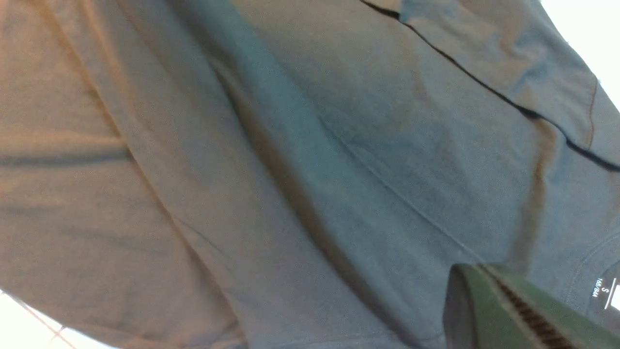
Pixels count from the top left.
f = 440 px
Of the spot at (147, 210) and the spot at (535, 174), the more distant from the viewpoint is the spot at (535, 174).
Of the spot at (606, 125) and the spot at (26, 109), the more distant from the viewpoint is the spot at (606, 125).
Going straight from the spot at (379, 266) to the spot at (545, 234) covers 16 cm.
The depth of the spot at (545, 234) is 39 cm.
From the lens, the spot at (379, 266) is about 36 cm away.
The direct distance between the spot at (26, 109) and the spot at (147, 210) works out to 12 cm.
